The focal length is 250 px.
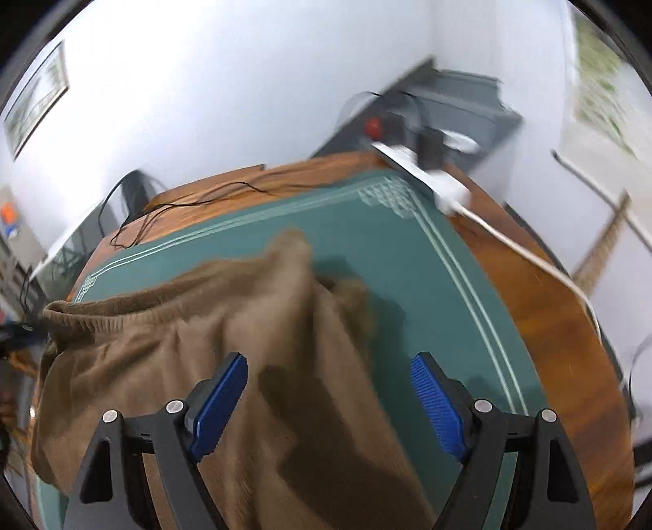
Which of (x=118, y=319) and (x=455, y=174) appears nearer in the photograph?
(x=118, y=319)

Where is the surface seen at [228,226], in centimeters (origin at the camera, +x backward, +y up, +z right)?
(-37.8, 9.5, -16.8)

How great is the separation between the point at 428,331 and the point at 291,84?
1.75m

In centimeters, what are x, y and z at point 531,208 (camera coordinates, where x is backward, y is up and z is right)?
(-92.3, 38.3, 99.9)

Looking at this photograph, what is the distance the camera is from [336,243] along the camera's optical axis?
30.3 cm

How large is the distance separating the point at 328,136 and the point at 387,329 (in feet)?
5.77

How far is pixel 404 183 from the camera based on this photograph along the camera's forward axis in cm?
36.7

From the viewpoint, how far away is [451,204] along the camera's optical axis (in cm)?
31.5

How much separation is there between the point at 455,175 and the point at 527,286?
0.841ft

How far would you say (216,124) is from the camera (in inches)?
52.51

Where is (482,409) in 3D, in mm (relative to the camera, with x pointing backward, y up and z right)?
(-65, -42, 50)

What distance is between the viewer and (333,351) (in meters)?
0.18

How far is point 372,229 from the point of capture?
12.18 inches

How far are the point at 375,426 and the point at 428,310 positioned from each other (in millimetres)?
122

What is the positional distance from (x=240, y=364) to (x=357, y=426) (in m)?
0.09

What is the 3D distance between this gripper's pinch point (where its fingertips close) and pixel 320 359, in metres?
0.06

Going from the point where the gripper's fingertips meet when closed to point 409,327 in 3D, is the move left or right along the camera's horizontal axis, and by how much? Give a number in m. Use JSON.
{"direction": "right", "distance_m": 0.069}

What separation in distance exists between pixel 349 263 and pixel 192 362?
0.621 feet

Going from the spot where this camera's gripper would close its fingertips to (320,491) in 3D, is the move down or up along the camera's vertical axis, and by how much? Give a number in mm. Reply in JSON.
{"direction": "down", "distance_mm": 97}

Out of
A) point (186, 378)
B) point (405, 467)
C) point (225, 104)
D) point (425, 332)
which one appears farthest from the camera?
point (225, 104)

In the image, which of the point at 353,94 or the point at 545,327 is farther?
the point at 353,94

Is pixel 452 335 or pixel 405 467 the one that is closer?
pixel 405 467

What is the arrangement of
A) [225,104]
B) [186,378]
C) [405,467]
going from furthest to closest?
[225,104]
[186,378]
[405,467]

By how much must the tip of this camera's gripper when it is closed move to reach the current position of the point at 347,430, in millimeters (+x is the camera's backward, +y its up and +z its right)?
(-18, -60, 9)

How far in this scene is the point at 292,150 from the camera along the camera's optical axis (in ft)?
5.29

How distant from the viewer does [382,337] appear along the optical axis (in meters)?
0.22

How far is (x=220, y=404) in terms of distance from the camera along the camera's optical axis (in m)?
0.08
